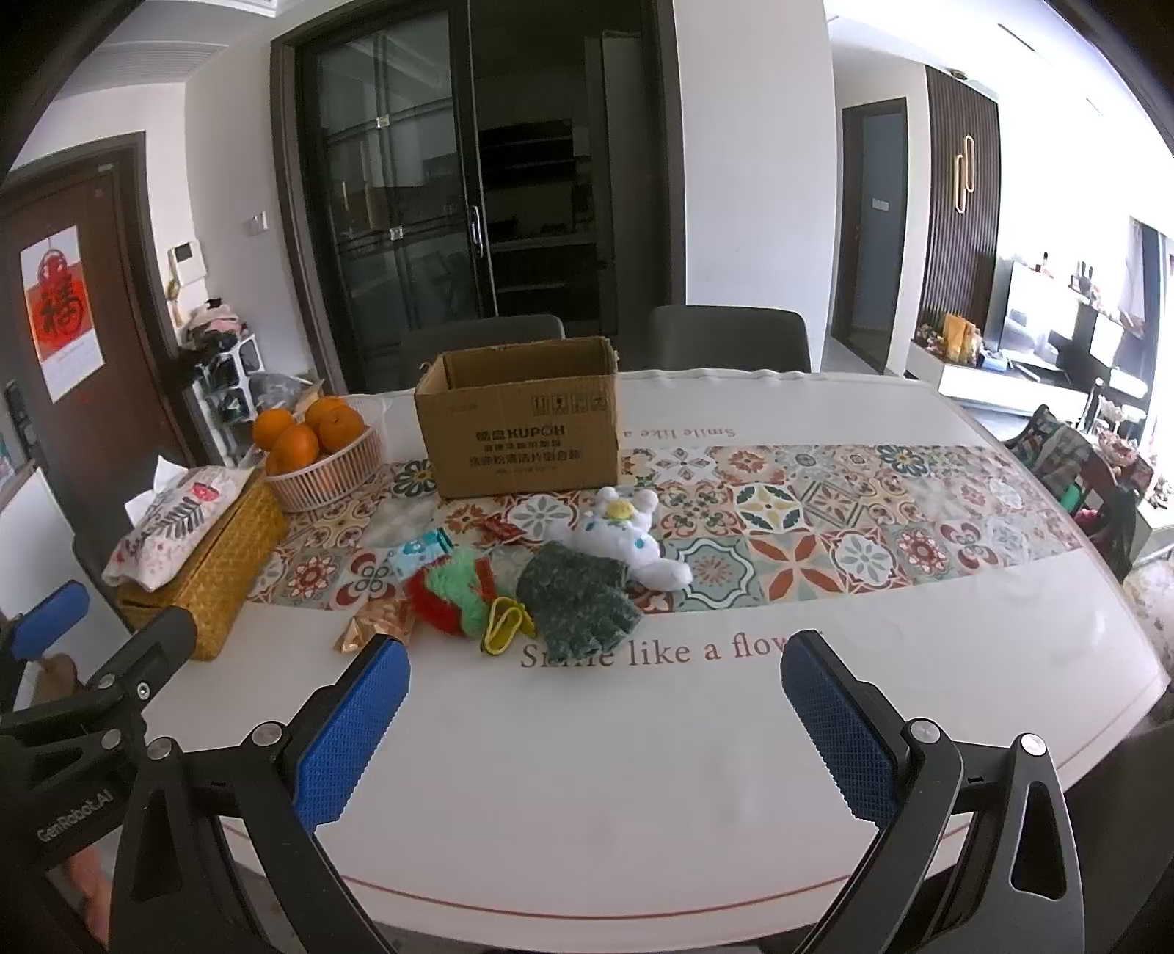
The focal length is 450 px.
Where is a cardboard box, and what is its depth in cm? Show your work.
Pixel: (511, 419)
Endpoints: (420, 424), (616, 411)
Apparent size = √((616 − 420)² + (424 − 411)²) = 196 px
Real size ≈ 22.6 cm
Depth = focal length × real size / apparent size = 450 × 22.6 / 196 = 51.9 cm
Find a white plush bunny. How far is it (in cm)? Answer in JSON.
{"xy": [613, 528], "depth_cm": 41.9}
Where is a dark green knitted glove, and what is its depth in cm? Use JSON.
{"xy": [572, 594], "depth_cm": 38.7}
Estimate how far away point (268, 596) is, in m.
0.440
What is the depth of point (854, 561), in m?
0.436
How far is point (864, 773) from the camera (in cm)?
6.3
